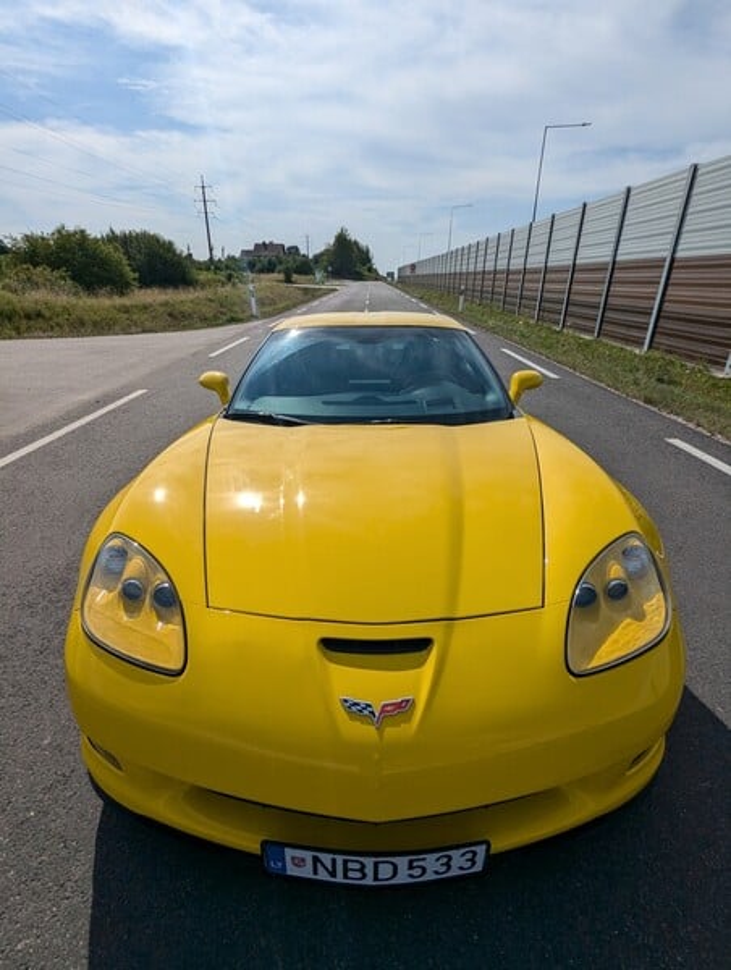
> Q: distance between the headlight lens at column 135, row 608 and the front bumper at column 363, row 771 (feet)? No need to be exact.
3 ft
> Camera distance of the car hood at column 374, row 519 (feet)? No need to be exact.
7 ft
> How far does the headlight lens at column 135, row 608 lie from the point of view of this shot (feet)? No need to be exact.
6 ft
